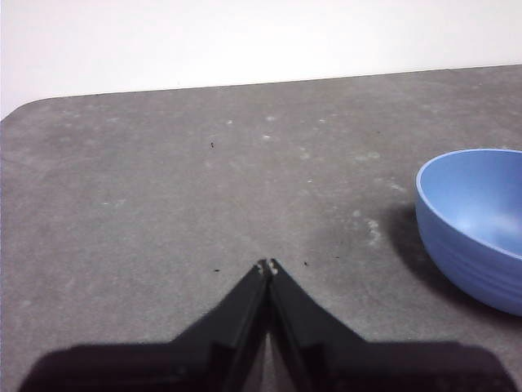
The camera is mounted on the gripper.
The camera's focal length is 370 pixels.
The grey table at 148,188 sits 42.4 centimeters from the camera.
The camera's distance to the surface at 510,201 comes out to 31.7 centimeters.
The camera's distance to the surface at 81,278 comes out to 30.4 centimeters.
